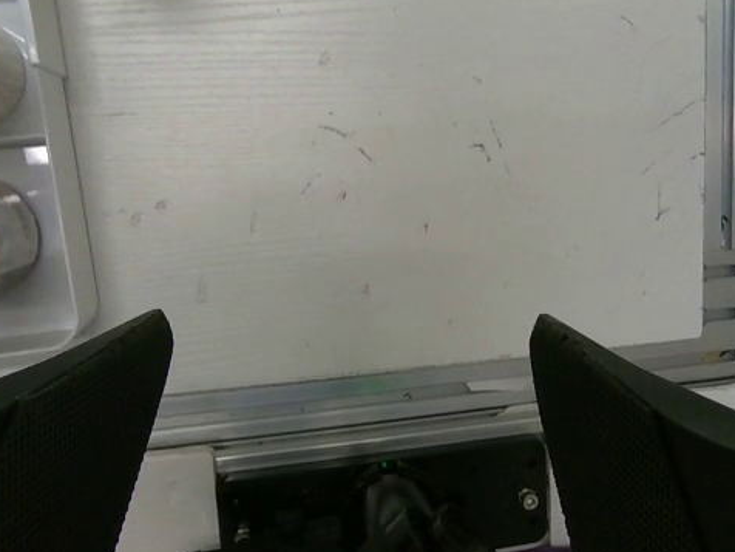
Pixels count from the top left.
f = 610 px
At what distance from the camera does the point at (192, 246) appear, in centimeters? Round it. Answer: Roughly 33 cm.
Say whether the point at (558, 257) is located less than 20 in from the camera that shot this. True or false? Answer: True.
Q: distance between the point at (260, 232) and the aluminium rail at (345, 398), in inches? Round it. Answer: Roughly 4 in.
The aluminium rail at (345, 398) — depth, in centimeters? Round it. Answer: Roughly 37 cm.
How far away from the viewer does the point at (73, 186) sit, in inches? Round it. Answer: Roughly 12 in.
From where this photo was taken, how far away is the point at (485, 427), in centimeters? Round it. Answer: Roughly 38 cm.
